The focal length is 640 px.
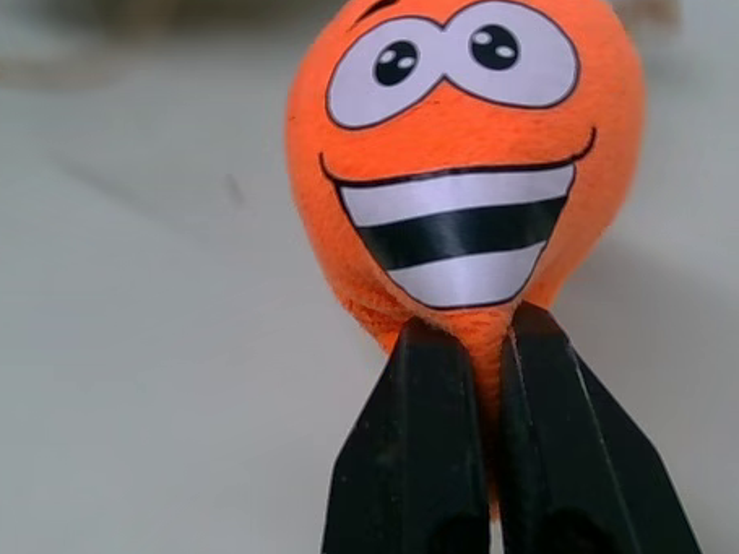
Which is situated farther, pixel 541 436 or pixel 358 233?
pixel 358 233

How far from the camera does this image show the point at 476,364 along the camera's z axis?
0.08 m

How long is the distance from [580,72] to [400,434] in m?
0.06

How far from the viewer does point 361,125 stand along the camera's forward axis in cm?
9.4

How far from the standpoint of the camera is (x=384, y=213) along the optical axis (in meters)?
0.09

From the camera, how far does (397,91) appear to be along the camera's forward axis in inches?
3.65

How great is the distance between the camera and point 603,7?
0.11 m

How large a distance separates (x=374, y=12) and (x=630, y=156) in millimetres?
48

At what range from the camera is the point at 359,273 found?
0.310 feet

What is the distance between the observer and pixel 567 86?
0.09 meters

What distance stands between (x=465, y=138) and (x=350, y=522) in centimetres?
5.1

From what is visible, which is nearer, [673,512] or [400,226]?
[673,512]

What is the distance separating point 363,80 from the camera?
9.7 cm

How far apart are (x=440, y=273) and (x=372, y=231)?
1.2cm

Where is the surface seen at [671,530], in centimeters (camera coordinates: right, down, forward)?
(2.9, 2.4, 6.0)

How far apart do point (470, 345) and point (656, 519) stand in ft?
0.10

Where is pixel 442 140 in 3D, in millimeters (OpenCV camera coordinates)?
(10, -19, 87)

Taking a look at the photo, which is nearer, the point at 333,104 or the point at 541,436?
the point at 541,436

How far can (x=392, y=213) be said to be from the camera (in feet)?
0.29

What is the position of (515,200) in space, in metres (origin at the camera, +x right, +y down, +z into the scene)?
(0.020, -0.010, 0.085)
